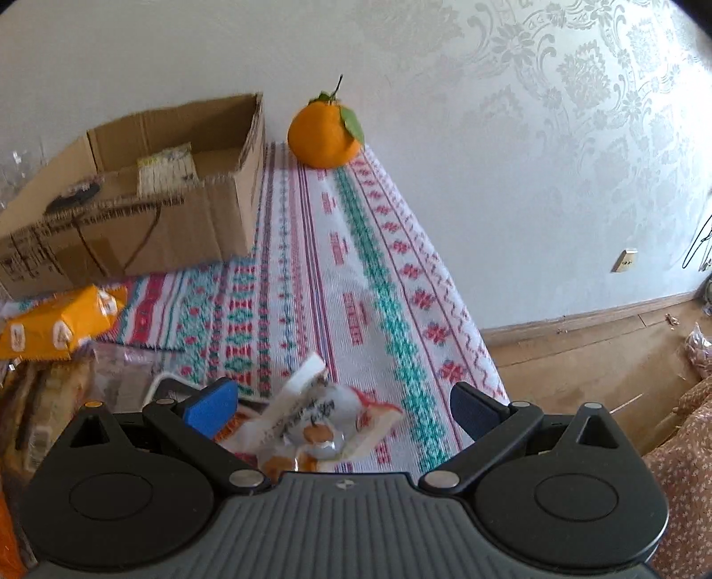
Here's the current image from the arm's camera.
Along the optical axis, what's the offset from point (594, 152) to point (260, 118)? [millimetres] About -191 mm.
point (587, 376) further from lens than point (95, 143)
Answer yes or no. yes
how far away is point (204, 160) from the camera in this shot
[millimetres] 336 mm from the camera.
